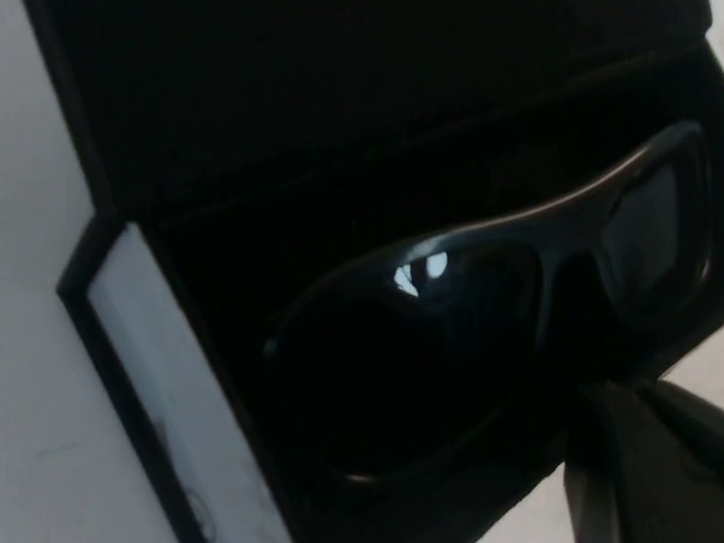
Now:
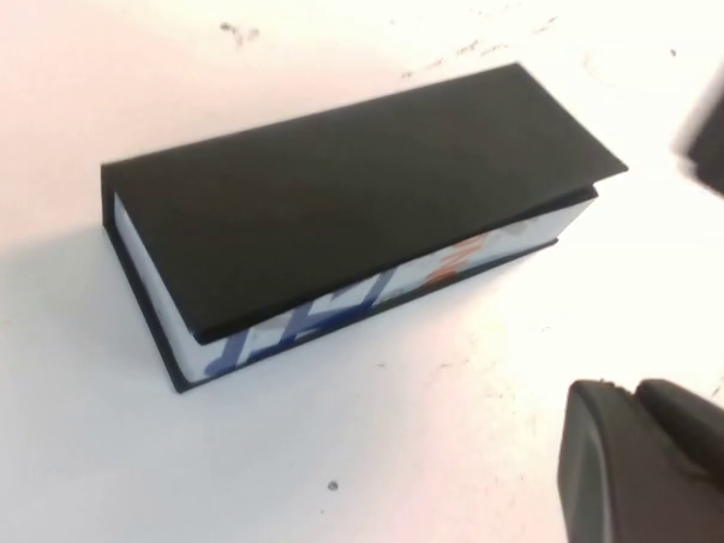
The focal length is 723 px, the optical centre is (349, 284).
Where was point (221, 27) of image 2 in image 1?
out of view
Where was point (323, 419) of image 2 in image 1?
out of view
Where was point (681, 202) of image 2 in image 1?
out of view
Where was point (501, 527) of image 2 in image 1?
out of view
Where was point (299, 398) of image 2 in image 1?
out of view
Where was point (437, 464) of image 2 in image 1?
out of view
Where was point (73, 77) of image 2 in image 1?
out of view
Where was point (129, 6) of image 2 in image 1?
out of view
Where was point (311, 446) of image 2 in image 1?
out of view
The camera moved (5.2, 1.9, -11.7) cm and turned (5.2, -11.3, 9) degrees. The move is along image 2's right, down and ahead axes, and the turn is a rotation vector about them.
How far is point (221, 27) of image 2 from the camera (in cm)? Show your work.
Match in image 1: out of view, so can't triangulate
Estimated depth ~ 29.8 cm
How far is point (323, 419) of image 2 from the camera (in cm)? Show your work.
Match in image 1: out of view, so can't triangulate
Estimated depth ~ 22.6 cm
